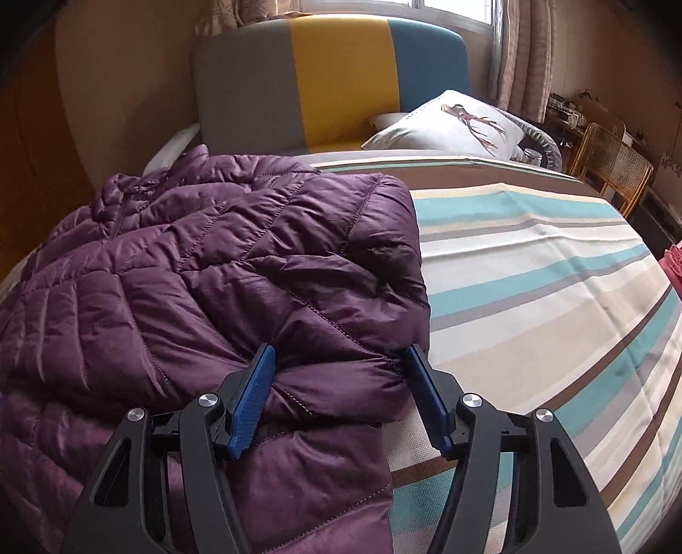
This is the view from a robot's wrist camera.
Input: does point (346, 68) sit further than 170 centimeters away from the lens
Output: no
Input: How far into the scene is the white deer pillow at (452, 123), counting from the camera? (Unit: cm)
Output: 54.3 centimeters
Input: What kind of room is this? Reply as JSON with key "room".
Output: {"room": "bedroom"}
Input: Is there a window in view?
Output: Yes, at the top.
Input: Range to the striped bedsheet at (532, 277)? (Unit: cm)
Output: 16.4 centimeters
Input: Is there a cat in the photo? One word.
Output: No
Input: Distance of point (317, 451) from the lens? (Unit: cm)
Output: 8.9 centimeters
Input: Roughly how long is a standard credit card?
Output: About 8.5 cm
